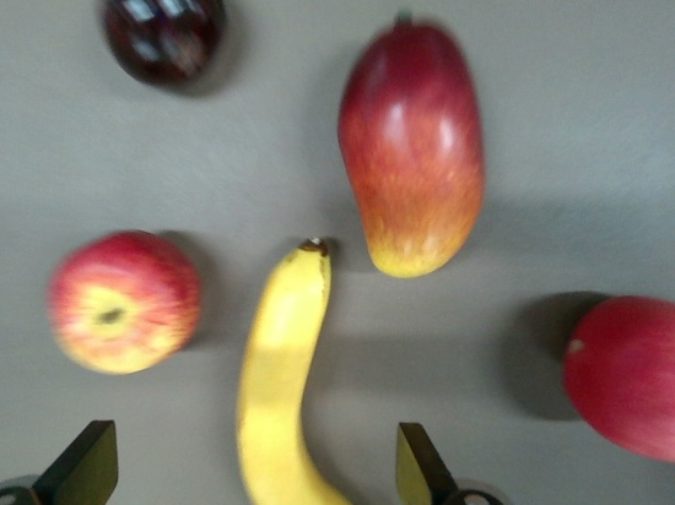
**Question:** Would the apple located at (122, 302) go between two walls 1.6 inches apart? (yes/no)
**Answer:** No

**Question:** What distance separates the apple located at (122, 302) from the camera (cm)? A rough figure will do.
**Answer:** 22

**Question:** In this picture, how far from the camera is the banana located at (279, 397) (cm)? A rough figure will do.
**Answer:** 26

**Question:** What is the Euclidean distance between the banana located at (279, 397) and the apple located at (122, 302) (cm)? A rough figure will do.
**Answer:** 10

